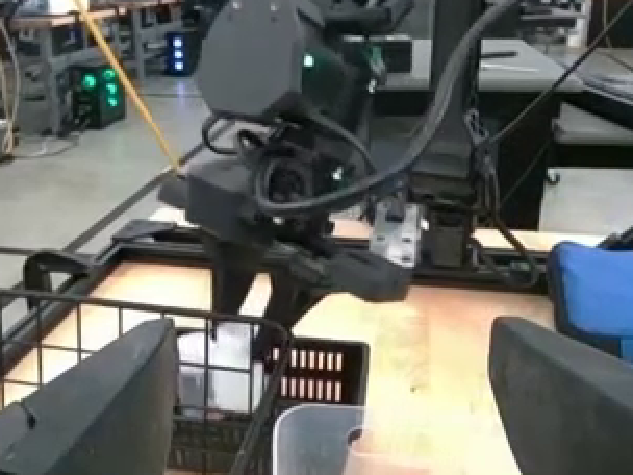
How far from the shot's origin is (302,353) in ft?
1.68

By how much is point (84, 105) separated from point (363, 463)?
4.77 metres

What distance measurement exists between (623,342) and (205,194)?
351 millimetres

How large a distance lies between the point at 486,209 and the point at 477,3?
0.22 metres

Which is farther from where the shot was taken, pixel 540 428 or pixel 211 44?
pixel 211 44

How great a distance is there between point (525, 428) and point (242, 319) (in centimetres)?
33.9

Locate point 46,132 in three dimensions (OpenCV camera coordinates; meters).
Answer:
(-1.901, -0.739, 4.610)

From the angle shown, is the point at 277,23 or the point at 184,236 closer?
the point at 277,23

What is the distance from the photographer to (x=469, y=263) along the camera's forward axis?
735 millimetres

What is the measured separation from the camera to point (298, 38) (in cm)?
34.5

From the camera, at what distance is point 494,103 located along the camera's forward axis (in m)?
1.10

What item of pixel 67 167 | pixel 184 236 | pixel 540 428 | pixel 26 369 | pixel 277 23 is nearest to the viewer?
pixel 540 428

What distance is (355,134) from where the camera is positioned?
411mm

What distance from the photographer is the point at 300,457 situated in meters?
0.40

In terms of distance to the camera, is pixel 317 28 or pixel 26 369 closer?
pixel 317 28

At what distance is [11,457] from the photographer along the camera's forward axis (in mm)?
61

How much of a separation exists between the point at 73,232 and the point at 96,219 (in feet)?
0.53

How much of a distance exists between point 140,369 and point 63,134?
4880 millimetres

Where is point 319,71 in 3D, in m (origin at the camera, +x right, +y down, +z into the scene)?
(0.001, -0.091, 0.371)

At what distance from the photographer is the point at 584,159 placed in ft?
3.75

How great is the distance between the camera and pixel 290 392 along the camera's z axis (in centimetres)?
51.6

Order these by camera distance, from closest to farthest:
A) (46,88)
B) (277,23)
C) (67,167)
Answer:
(277,23), (67,167), (46,88)

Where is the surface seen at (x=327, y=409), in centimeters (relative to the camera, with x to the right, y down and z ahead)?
(0.6, 9.8, 38.9)
